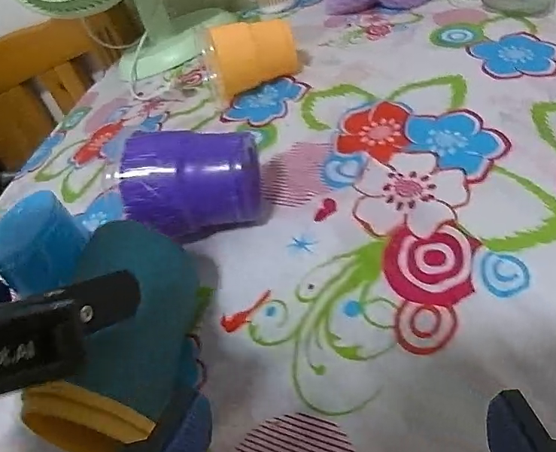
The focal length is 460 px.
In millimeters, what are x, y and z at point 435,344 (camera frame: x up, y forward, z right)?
(-51, 188, 68)

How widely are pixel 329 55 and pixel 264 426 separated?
347 millimetres

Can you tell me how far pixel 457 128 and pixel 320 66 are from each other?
0.552ft

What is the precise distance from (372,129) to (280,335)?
0.540ft

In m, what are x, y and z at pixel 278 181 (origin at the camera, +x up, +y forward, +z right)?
(0.029, 0.303, 0.000)

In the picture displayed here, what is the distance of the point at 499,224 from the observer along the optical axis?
220 millimetres

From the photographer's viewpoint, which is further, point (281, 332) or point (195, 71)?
point (195, 71)

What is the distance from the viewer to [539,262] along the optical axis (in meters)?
0.196

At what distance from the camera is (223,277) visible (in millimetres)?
259

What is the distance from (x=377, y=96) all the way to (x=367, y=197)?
0.115 metres

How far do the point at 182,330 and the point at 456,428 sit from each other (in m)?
0.132

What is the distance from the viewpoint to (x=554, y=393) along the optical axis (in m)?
0.152

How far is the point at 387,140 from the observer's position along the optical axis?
299 millimetres

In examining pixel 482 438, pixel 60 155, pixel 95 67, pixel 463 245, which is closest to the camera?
pixel 482 438

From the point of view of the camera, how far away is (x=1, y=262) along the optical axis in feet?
0.655

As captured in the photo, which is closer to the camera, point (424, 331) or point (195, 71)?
point (424, 331)

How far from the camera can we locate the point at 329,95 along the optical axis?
36.4cm

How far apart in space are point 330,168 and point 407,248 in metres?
0.088

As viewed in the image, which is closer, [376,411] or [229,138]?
[376,411]

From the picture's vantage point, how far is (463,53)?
35.8 centimetres

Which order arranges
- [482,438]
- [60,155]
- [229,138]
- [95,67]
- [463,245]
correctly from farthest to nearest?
[95,67]
[60,155]
[229,138]
[463,245]
[482,438]

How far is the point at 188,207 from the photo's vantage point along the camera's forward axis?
25.5 cm

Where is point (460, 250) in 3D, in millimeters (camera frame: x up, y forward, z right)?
(-11, 217, 90)
